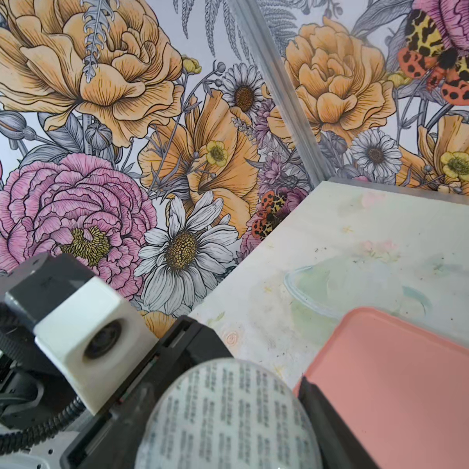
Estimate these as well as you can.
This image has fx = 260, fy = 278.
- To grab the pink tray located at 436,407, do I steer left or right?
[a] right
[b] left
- [a] right
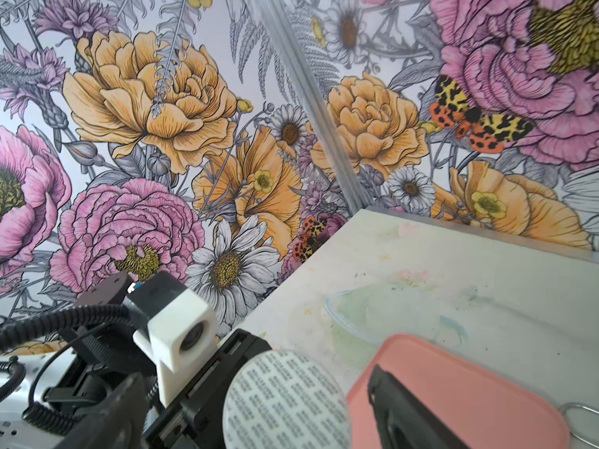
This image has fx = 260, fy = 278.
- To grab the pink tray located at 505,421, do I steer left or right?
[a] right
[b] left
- [a] right
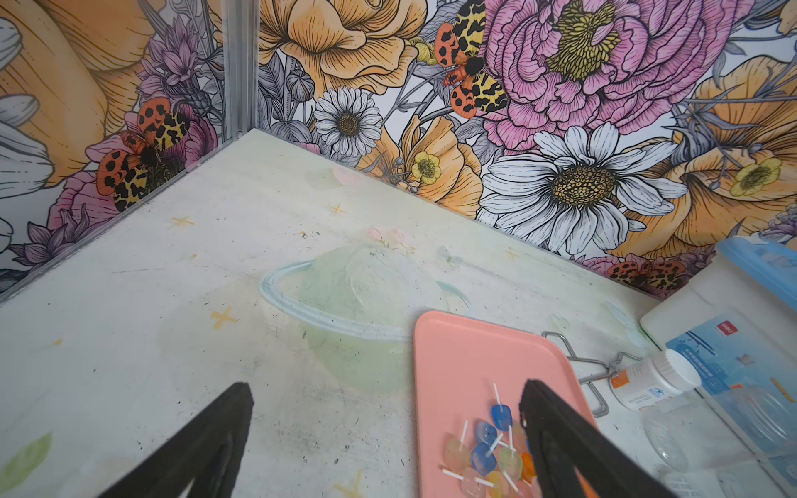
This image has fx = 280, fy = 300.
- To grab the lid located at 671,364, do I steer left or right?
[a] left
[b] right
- [b] right
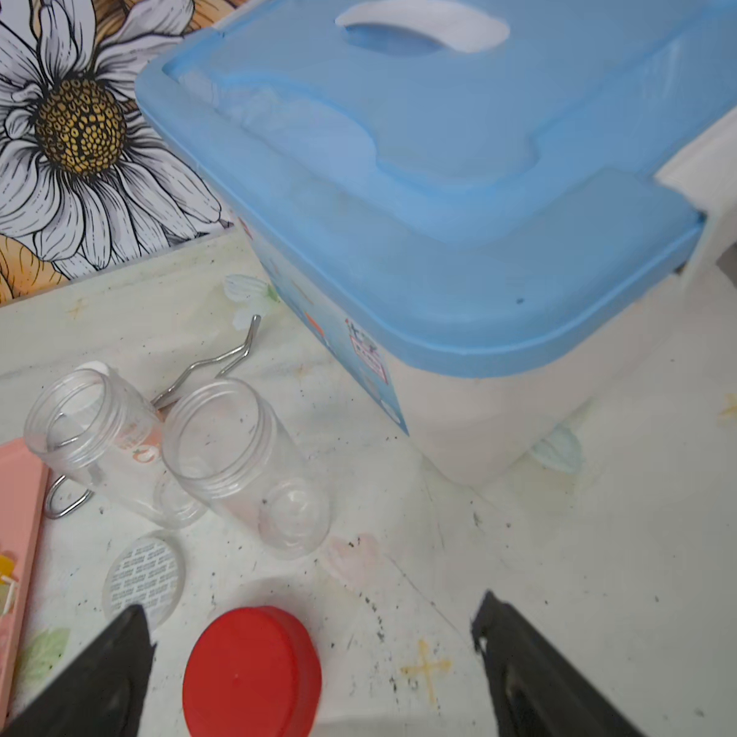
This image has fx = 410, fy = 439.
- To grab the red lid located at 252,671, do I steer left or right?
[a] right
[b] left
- [b] left
